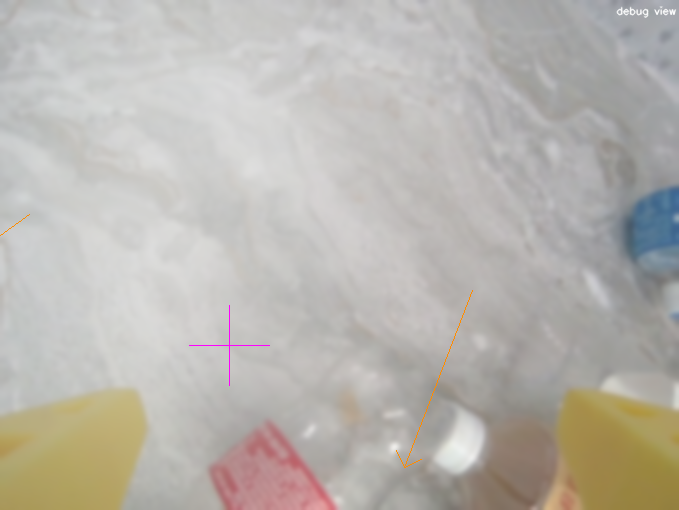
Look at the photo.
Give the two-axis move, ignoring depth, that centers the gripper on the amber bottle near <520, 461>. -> Right by 0.083 metres; down by 0.104 metres.
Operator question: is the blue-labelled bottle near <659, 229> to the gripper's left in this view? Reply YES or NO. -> NO.
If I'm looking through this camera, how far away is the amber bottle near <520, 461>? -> About 0.199 metres.
